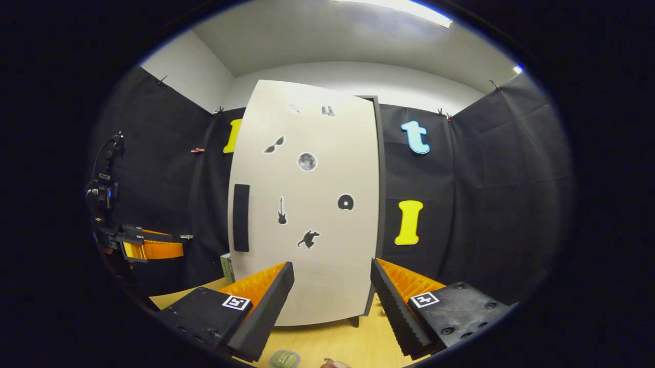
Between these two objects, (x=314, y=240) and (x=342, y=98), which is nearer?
(x=314, y=240)

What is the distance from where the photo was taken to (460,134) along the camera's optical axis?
847 millimetres

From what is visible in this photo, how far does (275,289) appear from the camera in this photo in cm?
9.4

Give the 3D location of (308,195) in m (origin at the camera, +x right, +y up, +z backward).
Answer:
(-0.046, -0.020, -0.383)

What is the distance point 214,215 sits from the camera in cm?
96.4

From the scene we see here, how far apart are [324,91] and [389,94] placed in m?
0.974

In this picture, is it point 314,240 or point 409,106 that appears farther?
point 409,106

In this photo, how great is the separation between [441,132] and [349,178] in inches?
41.69

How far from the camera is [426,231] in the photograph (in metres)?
0.895

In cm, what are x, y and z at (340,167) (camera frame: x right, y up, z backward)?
(2.9, 5.9, -41.2)

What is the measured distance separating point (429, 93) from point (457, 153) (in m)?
0.698

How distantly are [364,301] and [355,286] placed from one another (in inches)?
3.46

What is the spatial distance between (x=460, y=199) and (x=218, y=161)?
1.732m

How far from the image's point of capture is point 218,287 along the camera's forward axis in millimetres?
618

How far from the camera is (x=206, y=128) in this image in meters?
1.031

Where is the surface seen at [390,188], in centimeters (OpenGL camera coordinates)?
(37.4, -0.6, -93.7)

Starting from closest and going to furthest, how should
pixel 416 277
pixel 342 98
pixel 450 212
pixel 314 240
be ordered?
pixel 416 277
pixel 314 240
pixel 342 98
pixel 450 212

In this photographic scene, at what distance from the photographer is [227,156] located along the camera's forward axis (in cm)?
100.8

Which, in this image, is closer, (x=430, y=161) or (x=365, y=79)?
(x=430, y=161)

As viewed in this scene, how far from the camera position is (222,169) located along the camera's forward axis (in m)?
0.997

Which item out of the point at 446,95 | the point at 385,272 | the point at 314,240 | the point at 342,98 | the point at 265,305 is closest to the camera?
the point at 265,305

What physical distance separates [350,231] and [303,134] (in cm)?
30.5

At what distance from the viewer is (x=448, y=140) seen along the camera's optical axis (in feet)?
3.080
